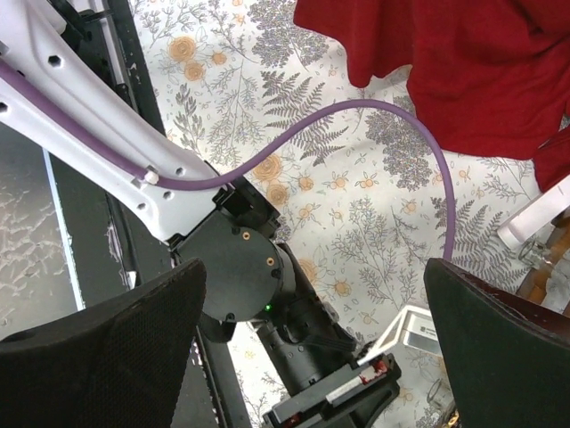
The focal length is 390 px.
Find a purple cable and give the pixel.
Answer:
(337,107)

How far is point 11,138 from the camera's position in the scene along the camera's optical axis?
55.7cm

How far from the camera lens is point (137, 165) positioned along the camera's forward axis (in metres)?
0.246

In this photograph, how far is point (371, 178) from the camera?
19.19 inches

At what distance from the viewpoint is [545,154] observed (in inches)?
18.05

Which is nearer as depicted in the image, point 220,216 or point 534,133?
point 220,216

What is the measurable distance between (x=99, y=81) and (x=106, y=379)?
181 millimetres

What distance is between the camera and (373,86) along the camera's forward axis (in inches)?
20.21

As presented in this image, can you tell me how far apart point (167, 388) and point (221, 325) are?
0.130 metres

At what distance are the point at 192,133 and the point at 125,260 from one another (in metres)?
0.186

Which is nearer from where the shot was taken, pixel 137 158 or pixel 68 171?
pixel 137 158

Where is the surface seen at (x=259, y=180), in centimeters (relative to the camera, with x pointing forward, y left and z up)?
(50.4, 3.2, 4.3)

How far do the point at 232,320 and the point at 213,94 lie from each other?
1.290 feet

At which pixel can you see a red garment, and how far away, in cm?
(544,71), 46.0 cm

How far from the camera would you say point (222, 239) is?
236 mm

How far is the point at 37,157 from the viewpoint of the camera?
546 mm

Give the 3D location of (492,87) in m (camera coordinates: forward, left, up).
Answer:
(0.470, -0.266, 0.161)

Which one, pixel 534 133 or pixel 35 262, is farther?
pixel 35 262

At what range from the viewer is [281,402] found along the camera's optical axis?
26.6 cm
